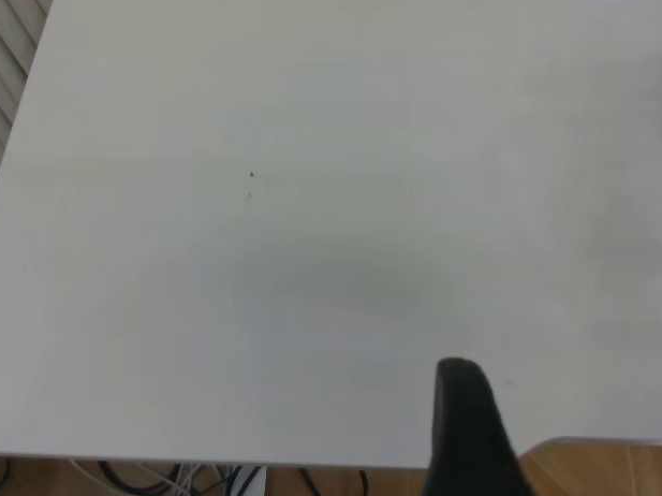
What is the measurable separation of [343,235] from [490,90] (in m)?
0.193

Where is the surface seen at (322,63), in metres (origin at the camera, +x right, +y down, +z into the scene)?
(-0.008, -0.169, 0.607)

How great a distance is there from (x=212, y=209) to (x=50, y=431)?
20.4cm

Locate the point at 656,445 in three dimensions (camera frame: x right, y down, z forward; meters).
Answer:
(0.225, 0.137, 0.456)

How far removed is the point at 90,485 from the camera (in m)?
1.183

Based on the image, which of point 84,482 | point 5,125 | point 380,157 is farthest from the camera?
point 84,482

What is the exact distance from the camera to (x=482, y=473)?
0.280 feet

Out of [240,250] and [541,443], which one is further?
[240,250]

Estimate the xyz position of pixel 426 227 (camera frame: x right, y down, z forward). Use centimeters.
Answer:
(7.7, -1.7, 52.9)

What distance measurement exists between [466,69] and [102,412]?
41.8 centimetres

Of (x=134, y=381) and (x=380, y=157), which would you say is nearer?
(x=134, y=381)

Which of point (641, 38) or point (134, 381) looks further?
point (641, 38)

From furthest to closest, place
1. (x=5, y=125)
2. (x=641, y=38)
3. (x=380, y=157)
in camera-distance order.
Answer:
1. (x=5, y=125)
2. (x=641, y=38)
3. (x=380, y=157)

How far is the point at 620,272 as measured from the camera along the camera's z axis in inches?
19.92

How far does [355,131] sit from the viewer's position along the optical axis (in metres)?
0.573

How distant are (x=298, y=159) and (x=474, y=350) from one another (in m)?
0.217

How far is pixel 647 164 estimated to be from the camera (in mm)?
546

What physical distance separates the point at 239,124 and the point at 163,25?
14.0 centimetres

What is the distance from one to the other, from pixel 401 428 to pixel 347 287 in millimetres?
114

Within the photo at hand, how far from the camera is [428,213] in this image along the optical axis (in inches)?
21.05

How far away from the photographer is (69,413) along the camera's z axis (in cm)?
47.6

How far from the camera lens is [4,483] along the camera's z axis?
1.194 metres

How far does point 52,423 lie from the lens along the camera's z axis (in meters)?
0.473
